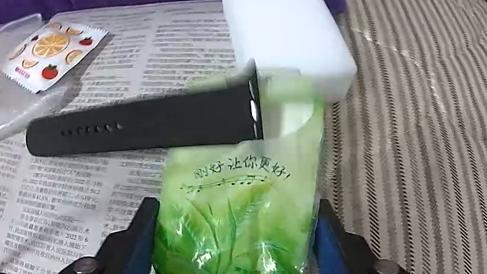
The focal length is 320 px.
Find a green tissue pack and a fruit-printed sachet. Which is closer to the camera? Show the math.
Green tissue pack: pixel (236, 216), depth ~ 9.7 cm
Fruit-printed sachet: pixel (56, 47), depth ~ 18.2 cm
Comparison: 9.7 < 18.2
Closer: green tissue pack
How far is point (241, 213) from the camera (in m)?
0.098
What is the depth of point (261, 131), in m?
0.108
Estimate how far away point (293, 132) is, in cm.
10.9
